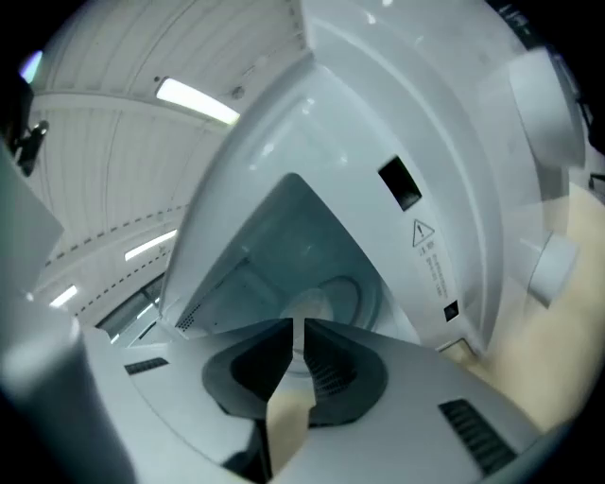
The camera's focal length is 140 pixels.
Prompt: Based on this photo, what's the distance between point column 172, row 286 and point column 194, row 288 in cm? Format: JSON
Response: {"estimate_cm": 3.7}

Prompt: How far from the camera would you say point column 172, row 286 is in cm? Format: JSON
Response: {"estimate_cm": 11.5}

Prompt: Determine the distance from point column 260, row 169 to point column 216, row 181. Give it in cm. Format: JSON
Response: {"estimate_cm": 2.6}

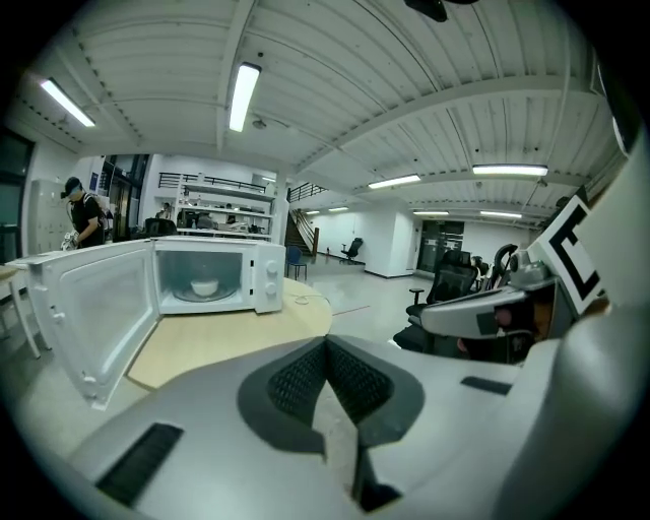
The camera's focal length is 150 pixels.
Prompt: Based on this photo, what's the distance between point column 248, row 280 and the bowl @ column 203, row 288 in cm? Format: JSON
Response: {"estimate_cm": 16.5}

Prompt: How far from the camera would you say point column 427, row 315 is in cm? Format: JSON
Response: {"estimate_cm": 13.7}

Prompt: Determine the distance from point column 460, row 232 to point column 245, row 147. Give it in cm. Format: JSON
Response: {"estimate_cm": 698.7}

